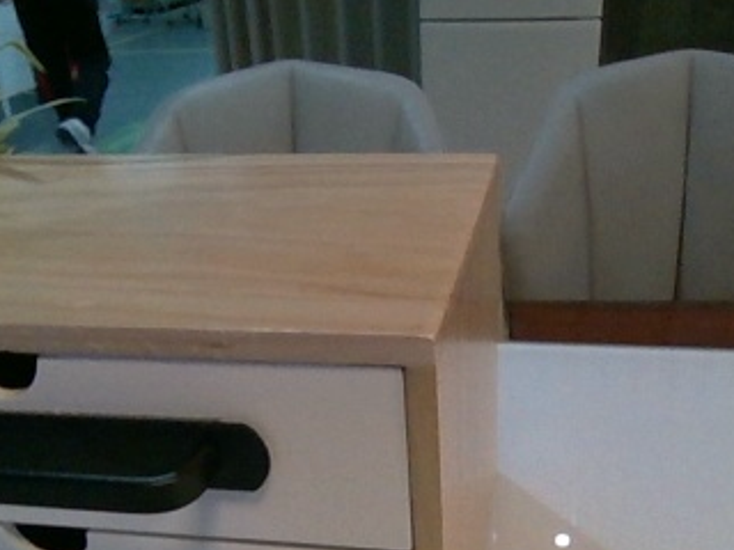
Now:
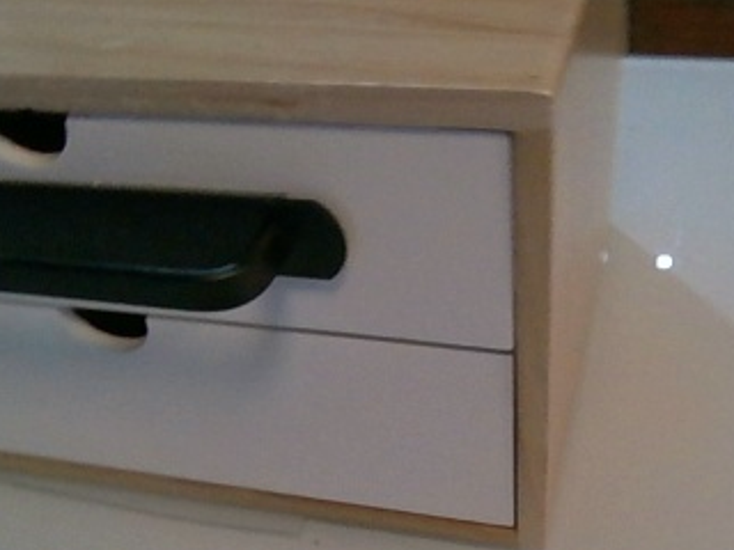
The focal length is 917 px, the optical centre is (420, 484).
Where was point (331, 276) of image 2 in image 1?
[255, 488]
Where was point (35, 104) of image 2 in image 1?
[13, 346]
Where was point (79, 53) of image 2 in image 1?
[53, 310]
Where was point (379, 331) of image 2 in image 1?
[296, 537]
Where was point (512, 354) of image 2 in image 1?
out of view
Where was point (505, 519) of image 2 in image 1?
out of view
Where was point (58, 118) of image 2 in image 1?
[31, 358]
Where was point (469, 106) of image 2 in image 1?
[370, 348]
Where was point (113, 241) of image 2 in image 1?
[69, 457]
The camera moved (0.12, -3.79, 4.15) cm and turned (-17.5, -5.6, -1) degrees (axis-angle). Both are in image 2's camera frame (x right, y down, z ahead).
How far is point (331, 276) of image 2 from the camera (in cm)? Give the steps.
In image 1: (255, 488)
Lens distortion: small
Corrected for the turn = (255, 488) rotated by (17.5, 5.6, 1) degrees = (344, 199)
Disparity in y = 199 - 276 = -77 px
Pixels from centre = 199 - 484 = -285 px
Depth = (focal length × move down - pixels from centre × move ahead) / disparity = (917 × (-3.79) - (-285) × 4.15) / (-77) = (-3475.43 - (-1182.75)) / (-77) = -2292.68 / (-77) = 29.8 cm
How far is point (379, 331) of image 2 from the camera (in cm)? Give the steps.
In image 1: (296, 537)
Lens distortion: small
Corrected for the turn = (296, 537) rotated by (17.5, 5.6, 1) degrees = (386, 251)
Disparity in y = 251 - 331 = -80 px
Pixels from centre = 251 - 484 = -233 px
Depth = (focal length × move down - pixels from centre × move ahead) / disparity = (917 × (-3.79) - (-233) × 4.15) / (-80) = (-3475.43 - (-966.95)) / (-80) = -2508.48 / (-80) = 31.4 cm
